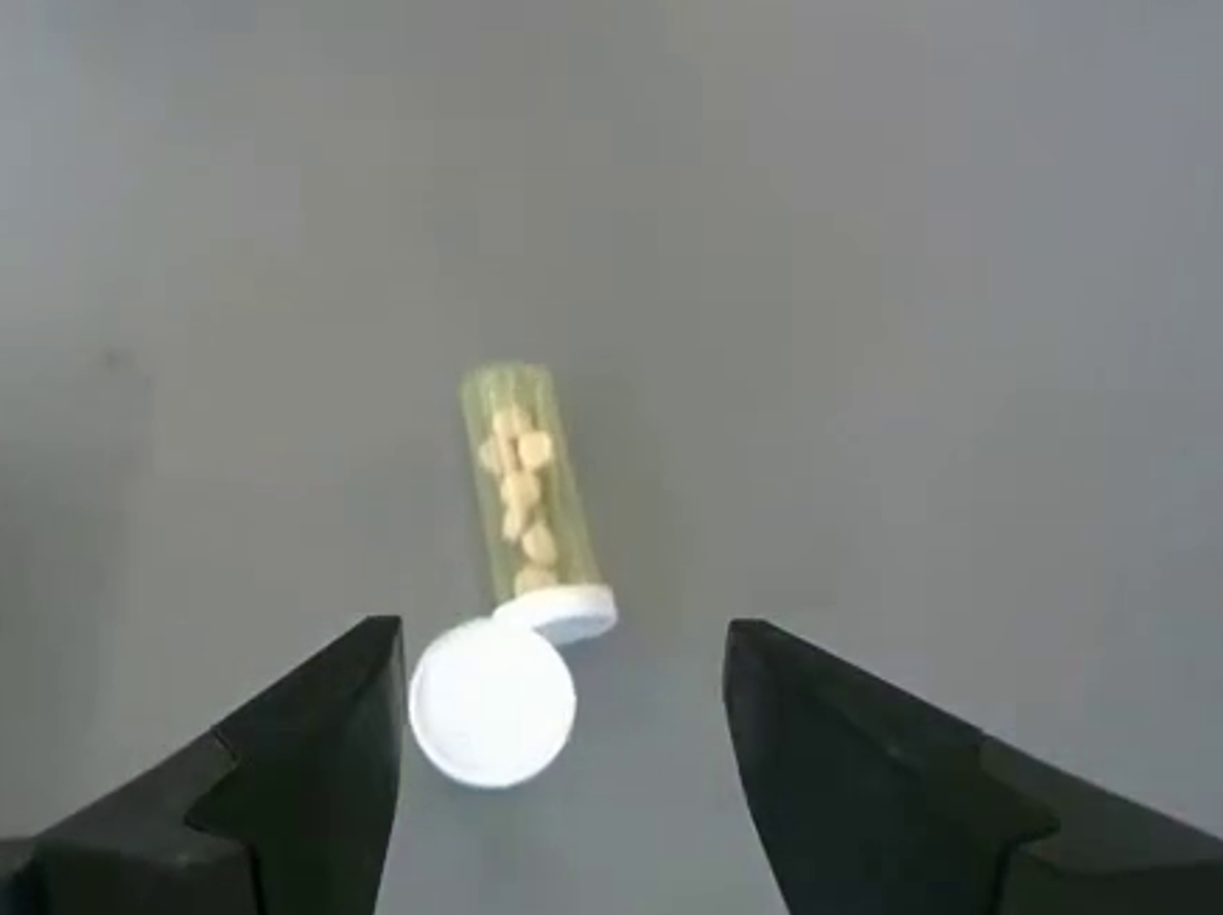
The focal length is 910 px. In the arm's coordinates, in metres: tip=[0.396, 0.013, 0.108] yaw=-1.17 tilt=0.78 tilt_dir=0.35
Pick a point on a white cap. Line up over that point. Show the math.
White cap: at (569, 611)
Spot straight below the gripper: (511, 771)
Error right in the picture ≈ 0.011 m
Error up in the picture ≈ 0.028 m
Picture right, in the arm's axes = (cos(yaw), sin(yaw)) = (cos(-1.17), sin(-1.17)) = (0.390, -0.921)
Picture up, in the arm's axes = (-sin(yaw), cos(yaw)) = (0.921, 0.390)
Move = error right × picture right + error up × picture up = 0.011 × (0.390, -0.921) + 0.028 × (0.921, 0.390) = (0.030, 0.001) m
Target = tip + move = (0.396, 0.013) + (0.030, 0.001) = (0.426, 0.014) m
Distance to move = √(0.030² + 0.001²) = 0.030 m
Lined up already (within 0.02 m)? 0.030 ≥ 0.02, so no
